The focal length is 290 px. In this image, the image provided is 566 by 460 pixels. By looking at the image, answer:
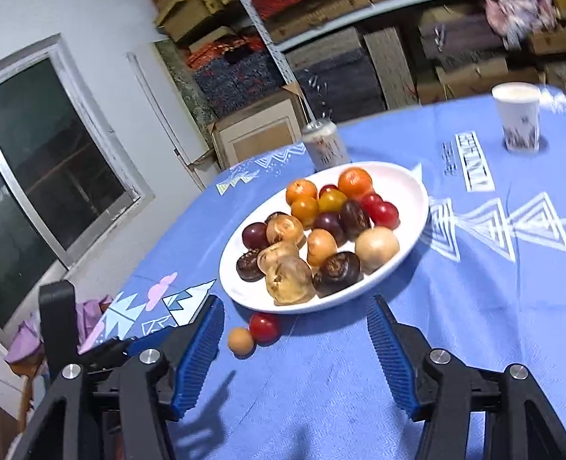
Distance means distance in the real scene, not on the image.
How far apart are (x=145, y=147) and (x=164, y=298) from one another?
1290 mm

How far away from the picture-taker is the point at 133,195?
1464 millimetres

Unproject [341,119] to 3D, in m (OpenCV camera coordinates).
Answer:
(0.308, -0.587, 1.423)

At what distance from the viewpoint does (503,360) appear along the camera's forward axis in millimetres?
138

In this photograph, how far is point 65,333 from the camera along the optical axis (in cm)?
13.7

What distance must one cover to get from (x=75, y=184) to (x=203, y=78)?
40.43 inches

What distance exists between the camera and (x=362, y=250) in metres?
0.26

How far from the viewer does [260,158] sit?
2.465ft

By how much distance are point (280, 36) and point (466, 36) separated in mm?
897

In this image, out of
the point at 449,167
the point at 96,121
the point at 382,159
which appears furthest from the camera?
the point at 96,121

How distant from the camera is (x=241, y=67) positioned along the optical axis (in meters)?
1.48

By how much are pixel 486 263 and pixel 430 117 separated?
1.308 feet

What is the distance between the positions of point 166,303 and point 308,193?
0.912ft

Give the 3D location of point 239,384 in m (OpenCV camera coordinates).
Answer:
(-0.043, 0.145, 0.241)

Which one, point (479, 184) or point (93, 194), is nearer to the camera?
point (479, 184)

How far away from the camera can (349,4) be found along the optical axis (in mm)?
968

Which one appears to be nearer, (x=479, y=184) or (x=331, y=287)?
(x=331, y=287)

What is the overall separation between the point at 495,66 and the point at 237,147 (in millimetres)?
1456

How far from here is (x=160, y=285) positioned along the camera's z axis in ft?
1.56

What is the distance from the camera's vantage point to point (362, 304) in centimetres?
25.1

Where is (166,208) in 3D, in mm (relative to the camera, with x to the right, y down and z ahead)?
(-664, -120, 1532)

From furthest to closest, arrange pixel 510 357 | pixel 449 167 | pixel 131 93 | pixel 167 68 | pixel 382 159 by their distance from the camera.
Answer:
pixel 167 68, pixel 131 93, pixel 382 159, pixel 449 167, pixel 510 357

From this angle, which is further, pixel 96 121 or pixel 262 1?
pixel 96 121
